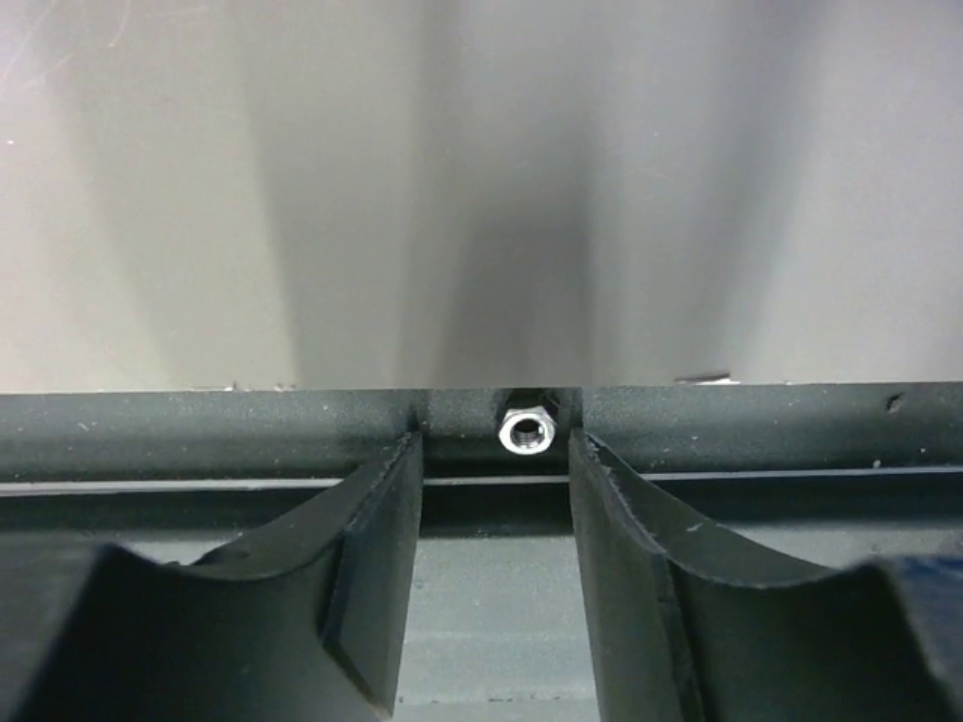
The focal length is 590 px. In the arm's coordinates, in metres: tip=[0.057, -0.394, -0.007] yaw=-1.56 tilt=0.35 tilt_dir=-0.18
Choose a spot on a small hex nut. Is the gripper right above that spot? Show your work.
Small hex nut: at (527, 432)
Going straight down, the gripper lands at: (492, 437)
Error right in the picture ≈ 0.008 m
Error up in the picture ≈ 0.004 m
Picture right, in the arm's axes = (cos(yaw), sin(yaw)) = (cos(-1.56), sin(-1.56)) = (0.011, -1.000)
Picture up, in the arm's axes = (-sin(yaw), cos(yaw)) = (1.000, 0.011)
Move = error right × picture right + error up × picture up = 0.008 × (0.011, -1.000) + 0.004 × (1.000, 0.011) = (0.004, -0.008) m
New position = tip + move = (0.057, -0.394) + (0.004, -0.008) = (0.061, -0.402) m
Length of the move = √(0.004² + (-0.008)²) = 0.009 m
Lined up (within 0.02 m)? 0.009 < 0.02, so yes
